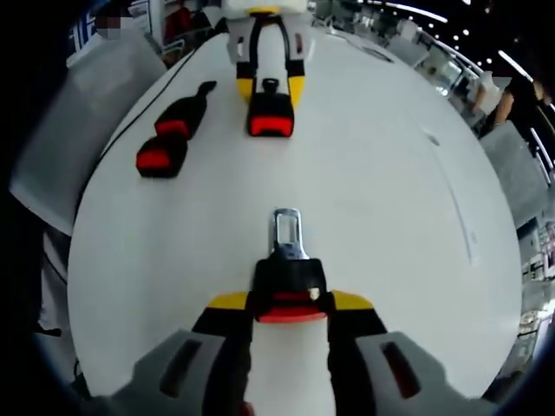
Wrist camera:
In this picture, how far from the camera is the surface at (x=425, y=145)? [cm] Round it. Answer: Depth: 26 cm.
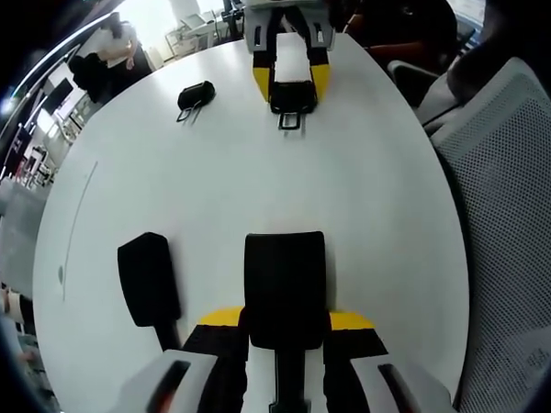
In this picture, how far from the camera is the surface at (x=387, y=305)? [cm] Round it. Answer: Depth: 11 cm.
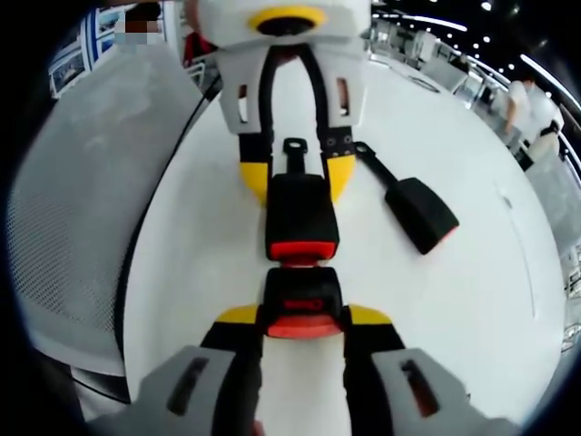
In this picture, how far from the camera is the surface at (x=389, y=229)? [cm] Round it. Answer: Depth: 17 cm.
